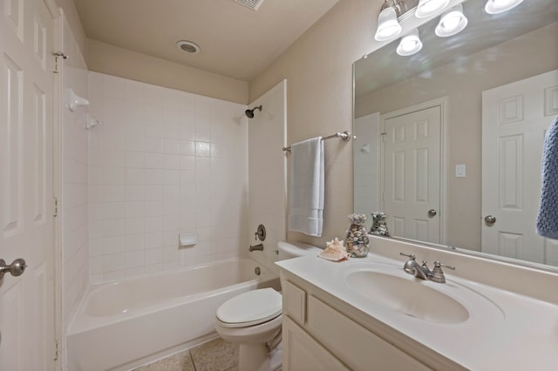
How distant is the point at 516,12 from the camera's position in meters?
0.77

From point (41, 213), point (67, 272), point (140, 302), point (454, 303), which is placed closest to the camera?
point (454, 303)

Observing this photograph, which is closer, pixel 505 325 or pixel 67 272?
pixel 505 325

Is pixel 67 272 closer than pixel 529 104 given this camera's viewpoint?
No

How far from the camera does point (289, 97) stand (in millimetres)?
1824

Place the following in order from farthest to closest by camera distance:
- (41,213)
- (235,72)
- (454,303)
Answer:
(235,72), (41,213), (454,303)

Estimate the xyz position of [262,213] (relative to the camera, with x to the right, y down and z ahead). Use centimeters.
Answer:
(-16, 29, 221)

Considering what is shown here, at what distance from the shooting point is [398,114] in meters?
1.14

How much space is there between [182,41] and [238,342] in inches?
87.1

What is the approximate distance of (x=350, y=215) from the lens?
120 cm

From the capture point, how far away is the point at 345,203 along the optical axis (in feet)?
4.49

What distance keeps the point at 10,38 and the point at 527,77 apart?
68.5 inches

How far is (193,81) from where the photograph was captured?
2219mm

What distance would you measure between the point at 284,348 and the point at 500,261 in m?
0.91

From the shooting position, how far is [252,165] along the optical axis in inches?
95.3

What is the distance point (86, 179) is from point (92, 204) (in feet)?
0.70

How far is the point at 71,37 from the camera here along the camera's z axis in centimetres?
136

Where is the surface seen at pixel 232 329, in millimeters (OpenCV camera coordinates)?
(-255, 788, 1190)

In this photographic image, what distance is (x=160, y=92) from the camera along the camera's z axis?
205 centimetres

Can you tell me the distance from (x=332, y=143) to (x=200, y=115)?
4.83ft

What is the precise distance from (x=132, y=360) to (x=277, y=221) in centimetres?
133

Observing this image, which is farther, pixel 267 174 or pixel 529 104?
pixel 267 174

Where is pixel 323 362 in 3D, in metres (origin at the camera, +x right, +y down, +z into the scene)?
(0.15, 0.62, 0.77)
